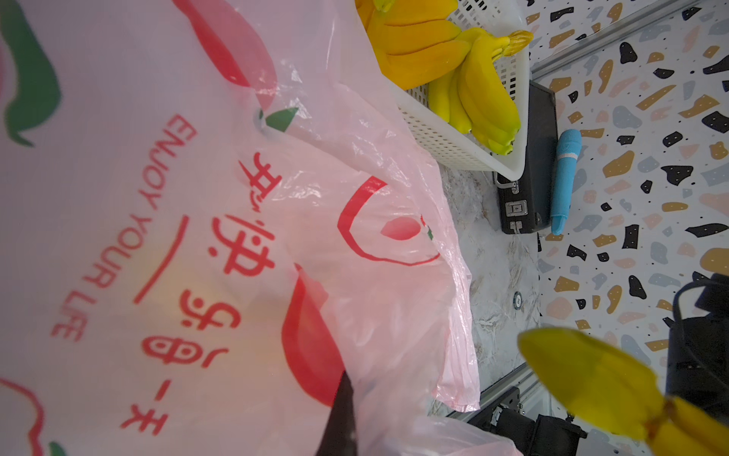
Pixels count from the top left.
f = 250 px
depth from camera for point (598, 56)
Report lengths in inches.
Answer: ~24.4 inches
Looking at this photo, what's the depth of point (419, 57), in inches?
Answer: ~13.2 inches
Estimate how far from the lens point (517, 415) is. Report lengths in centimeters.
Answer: ~48.7 centimeters
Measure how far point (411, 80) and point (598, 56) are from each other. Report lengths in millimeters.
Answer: ~627 millimeters
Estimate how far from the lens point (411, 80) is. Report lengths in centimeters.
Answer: ~33.4 centimeters
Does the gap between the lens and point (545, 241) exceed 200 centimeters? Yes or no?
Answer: no
